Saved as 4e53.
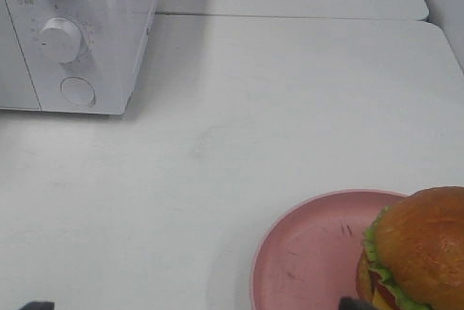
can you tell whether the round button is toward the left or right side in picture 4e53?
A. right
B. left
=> B
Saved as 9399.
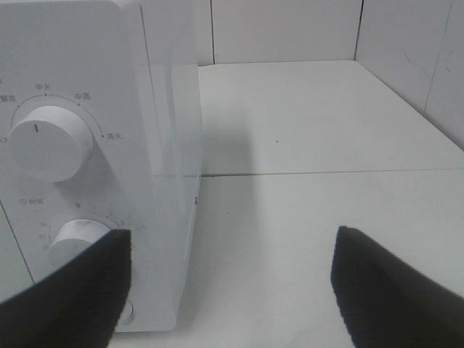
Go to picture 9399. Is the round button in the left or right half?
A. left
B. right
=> A
